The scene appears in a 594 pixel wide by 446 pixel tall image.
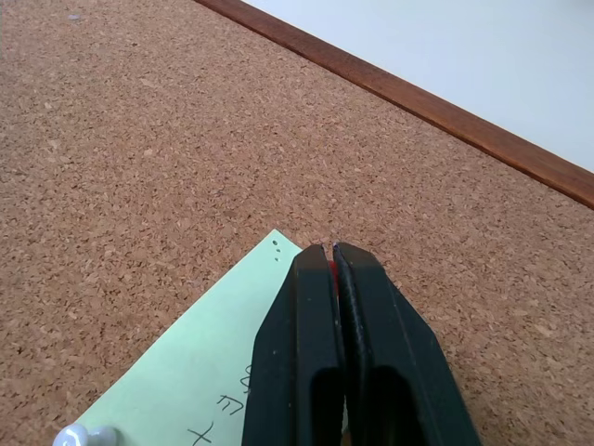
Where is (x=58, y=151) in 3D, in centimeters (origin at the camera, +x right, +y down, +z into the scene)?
(-8.7, -2.7, 13.5)

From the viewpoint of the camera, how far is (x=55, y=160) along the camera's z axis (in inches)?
5.21

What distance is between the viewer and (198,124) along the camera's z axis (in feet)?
0.491

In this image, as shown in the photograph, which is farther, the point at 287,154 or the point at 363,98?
the point at 363,98

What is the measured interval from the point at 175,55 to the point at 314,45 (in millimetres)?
71

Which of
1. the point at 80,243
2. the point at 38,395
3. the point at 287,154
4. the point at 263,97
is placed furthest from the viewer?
the point at 263,97

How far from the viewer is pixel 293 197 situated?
130 mm

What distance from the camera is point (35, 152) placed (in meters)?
0.134

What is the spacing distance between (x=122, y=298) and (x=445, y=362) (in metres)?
0.085

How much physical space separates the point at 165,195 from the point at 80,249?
0.103 feet

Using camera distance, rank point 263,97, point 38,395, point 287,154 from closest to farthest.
point 38,395
point 287,154
point 263,97

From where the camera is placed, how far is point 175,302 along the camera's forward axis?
104 mm

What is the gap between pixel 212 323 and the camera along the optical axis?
0.330 ft

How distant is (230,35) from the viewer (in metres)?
0.194

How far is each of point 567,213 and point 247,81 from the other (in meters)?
0.144

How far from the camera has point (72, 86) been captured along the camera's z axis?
15.9 cm

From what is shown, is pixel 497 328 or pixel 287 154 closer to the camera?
pixel 497 328

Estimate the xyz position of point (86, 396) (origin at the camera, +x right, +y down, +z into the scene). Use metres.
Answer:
(-0.050, 0.042, 0.088)

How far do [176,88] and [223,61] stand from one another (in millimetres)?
30

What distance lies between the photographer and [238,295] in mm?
106

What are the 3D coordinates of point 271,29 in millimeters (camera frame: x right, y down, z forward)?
(-11, -106, 198)

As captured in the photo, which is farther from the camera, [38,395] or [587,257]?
[587,257]

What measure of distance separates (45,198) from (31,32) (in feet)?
0.384
